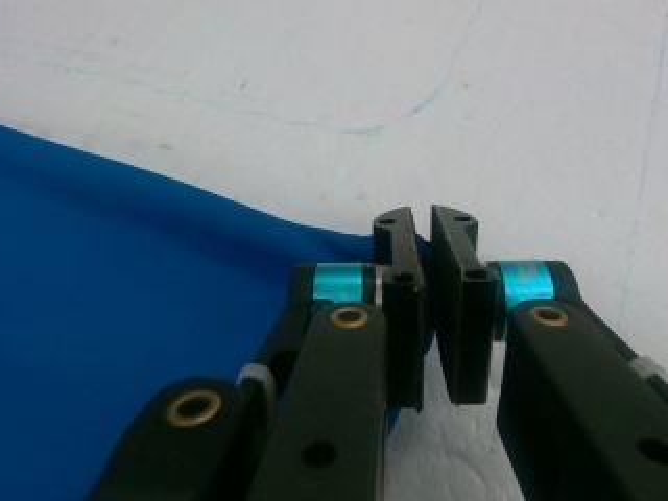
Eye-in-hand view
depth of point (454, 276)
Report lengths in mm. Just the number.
84

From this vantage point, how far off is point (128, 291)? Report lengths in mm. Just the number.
136

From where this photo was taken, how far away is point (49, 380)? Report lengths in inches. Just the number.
5.0

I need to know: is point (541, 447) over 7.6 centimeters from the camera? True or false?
False

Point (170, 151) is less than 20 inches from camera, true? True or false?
True

